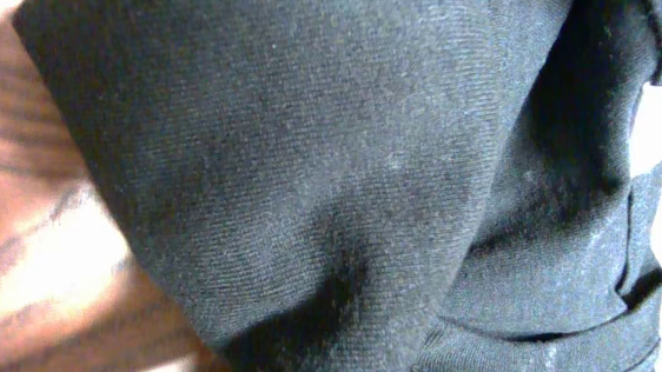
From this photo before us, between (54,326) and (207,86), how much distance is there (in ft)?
0.20

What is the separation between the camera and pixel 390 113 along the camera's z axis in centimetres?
7.4

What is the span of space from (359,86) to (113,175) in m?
0.05

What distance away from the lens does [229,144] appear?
0.236ft

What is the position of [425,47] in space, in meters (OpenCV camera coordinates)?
(0.019, -0.027, 0.075)

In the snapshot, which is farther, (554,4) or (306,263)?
(554,4)

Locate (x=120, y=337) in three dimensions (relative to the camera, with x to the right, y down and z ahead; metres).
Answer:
(-0.048, 0.035, 0.087)

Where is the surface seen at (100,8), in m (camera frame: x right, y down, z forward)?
(-0.042, -0.032, 0.068)

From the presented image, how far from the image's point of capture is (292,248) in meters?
0.08

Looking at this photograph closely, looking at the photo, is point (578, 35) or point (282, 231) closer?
point (282, 231)

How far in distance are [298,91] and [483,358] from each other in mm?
128

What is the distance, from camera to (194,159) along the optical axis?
0.07 metres

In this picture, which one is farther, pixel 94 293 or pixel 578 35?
pixel 578 35

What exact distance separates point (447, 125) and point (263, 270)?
0.05 m

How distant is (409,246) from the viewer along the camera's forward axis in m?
0.07

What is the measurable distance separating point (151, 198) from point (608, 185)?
0.16 metres

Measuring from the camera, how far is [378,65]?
2.87 inches

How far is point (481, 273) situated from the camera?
143 millimetres

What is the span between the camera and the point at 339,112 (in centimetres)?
7.3

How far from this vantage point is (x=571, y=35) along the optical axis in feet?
0.47
